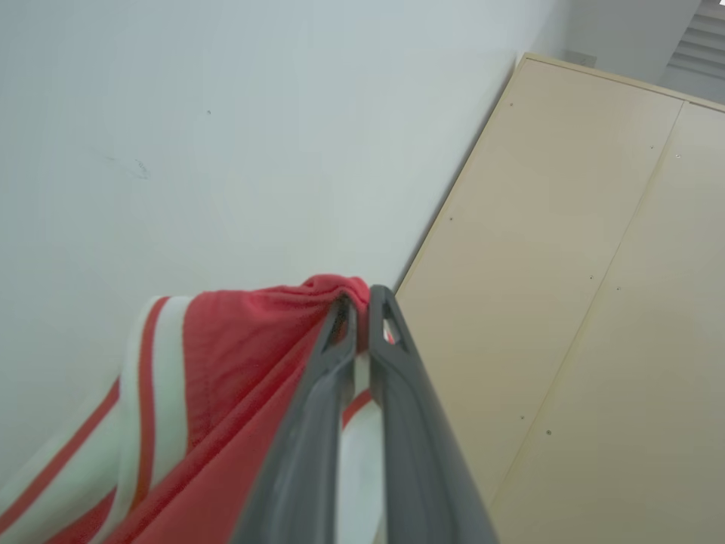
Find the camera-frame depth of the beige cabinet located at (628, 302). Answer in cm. Estimated at 65.8 centimetres.
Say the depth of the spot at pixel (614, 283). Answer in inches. Somewhere near 26.5 inches.
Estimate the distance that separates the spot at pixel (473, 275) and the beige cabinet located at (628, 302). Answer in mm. They're about 279 millimetres apart.
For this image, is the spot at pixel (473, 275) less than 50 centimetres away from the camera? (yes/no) no
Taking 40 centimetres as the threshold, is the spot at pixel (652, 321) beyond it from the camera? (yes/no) yes
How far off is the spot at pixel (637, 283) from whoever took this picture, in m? Roughly 0.664 metres.
